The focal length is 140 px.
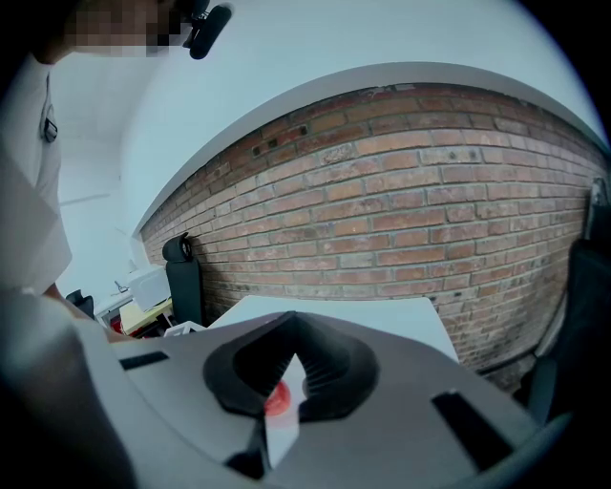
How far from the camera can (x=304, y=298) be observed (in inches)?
22.53

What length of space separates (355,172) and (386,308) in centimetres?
43.8

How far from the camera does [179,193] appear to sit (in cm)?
71.7

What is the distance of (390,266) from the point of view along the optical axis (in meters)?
0.42

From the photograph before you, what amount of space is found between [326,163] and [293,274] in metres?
0.41

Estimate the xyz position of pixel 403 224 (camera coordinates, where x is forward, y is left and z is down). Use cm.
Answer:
(37.8, -29.2, -5.3)

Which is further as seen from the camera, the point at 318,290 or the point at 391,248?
the point at 318,290

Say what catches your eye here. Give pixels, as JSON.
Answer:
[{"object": "red apple", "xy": [276, 400]}]

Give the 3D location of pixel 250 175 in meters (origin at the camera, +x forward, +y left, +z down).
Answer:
(0.510, 0.209, -0.262)

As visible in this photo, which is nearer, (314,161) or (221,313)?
(314,161)

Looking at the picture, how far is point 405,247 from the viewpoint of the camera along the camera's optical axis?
392mm

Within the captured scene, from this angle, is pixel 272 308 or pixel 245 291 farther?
pixel 245 291

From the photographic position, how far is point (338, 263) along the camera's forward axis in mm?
483

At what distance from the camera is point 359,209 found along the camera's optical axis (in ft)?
1.36

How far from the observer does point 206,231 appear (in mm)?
691

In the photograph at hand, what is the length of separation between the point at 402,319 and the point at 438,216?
322 millimetres

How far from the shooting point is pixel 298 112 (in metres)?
0.38

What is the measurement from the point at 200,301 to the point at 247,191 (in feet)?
2.01
